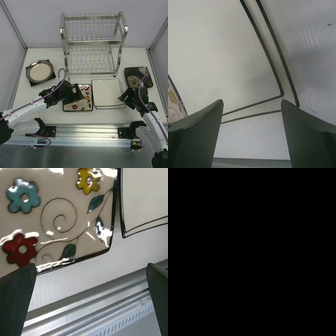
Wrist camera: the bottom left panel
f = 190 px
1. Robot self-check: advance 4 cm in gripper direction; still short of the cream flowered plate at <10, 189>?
yes
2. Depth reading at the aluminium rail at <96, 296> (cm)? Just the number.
34
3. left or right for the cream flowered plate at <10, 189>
left
